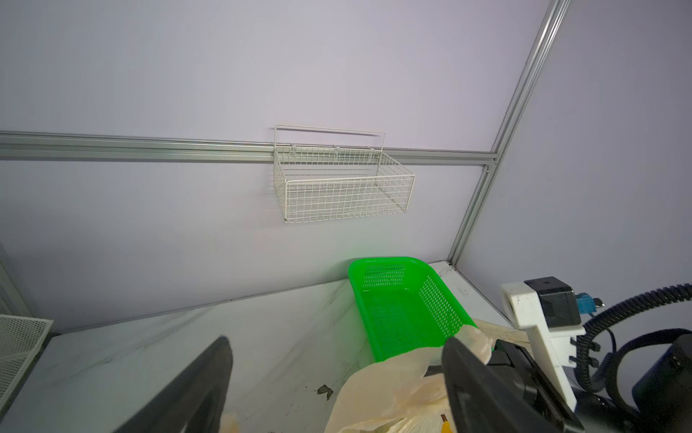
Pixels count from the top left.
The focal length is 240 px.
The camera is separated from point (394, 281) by 76.4 cm.
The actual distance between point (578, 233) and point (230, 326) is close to 89.7 cm.
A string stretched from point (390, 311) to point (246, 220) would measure 45.6 cm.
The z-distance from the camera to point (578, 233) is 61.6 cm.
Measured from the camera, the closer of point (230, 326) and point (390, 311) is point (230, 326).
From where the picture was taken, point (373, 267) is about 72.9 cm away.
